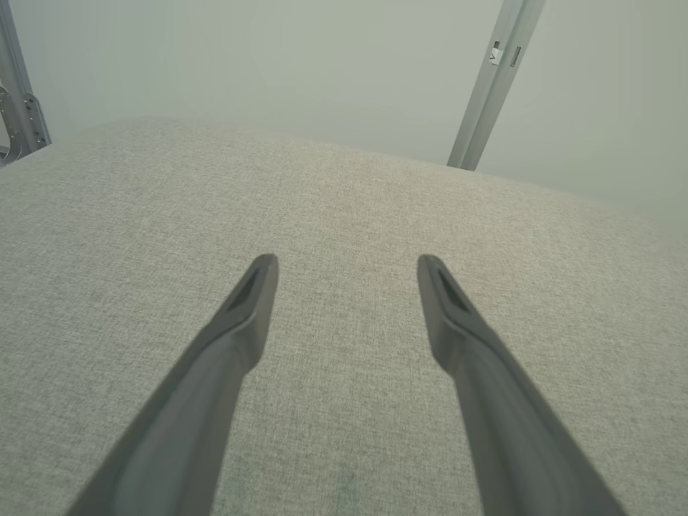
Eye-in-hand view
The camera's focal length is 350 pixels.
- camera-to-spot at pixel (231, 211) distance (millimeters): 286
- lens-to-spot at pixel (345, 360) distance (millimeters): 200
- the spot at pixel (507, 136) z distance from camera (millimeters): 730
